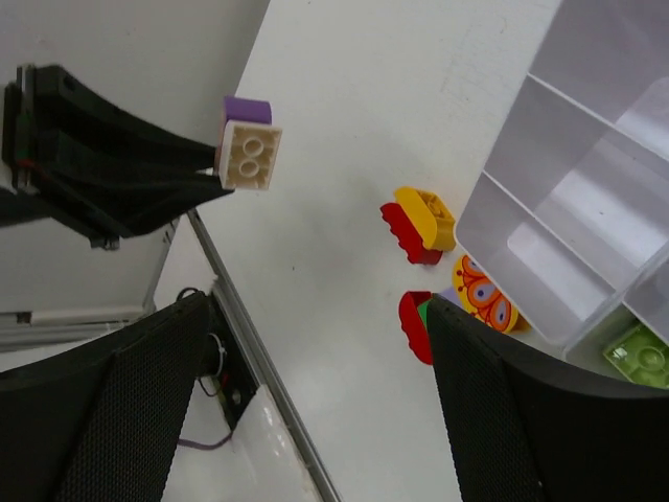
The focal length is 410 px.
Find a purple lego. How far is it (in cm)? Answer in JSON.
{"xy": [247, 110], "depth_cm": 26.8}
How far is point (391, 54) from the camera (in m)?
0.41
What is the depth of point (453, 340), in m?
0.12
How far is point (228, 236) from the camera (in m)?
0.65
